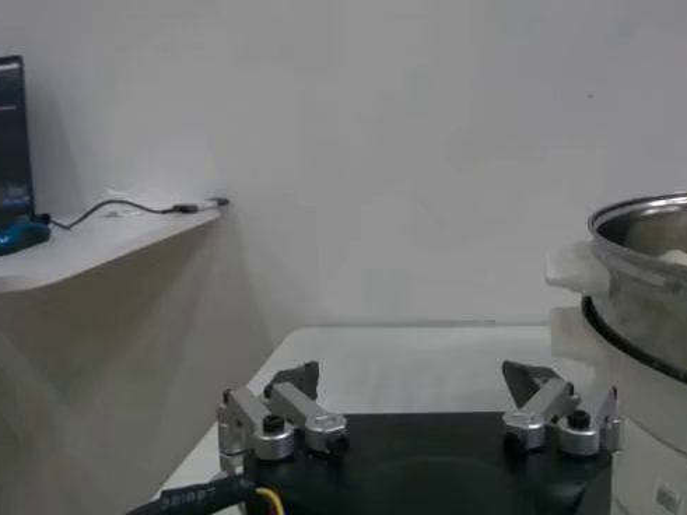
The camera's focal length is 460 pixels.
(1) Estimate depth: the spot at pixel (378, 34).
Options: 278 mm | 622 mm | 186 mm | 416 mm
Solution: 622 mm
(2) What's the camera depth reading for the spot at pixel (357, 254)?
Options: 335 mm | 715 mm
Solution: 715 mm
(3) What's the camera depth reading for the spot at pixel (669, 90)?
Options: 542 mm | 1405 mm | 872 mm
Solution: 542 mm
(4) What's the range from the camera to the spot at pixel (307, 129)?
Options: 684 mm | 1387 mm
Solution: 684 mm
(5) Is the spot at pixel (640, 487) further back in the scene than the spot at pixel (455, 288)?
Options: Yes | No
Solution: No
